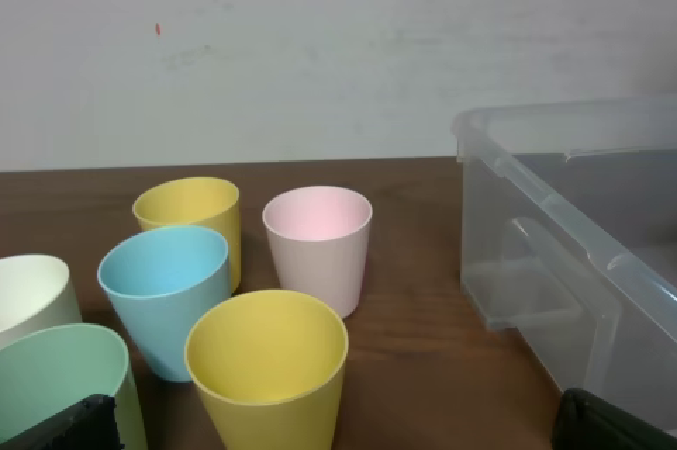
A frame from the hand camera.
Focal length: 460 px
> Looking across the image horizontally, which side of the gripper fingers is the yellow cup near (269, 339) on?
Left.
> Which direction, right or left, gets the container near (594, 175) over to the green cup near (65, 363)?
Left.
> To put the yellow cup near (269, 339) at the container near (594, 175), which way in the frame must it move? Answer with up or down.
Up.
> Camera-relative depth: does the container near (594, 175) move closer or farther to get to the green cup near (65, 363)?
Closer.
> When the container near (594, 175) is moved to the green cup near (65, 363), is the motion up or down in the image?
Down.
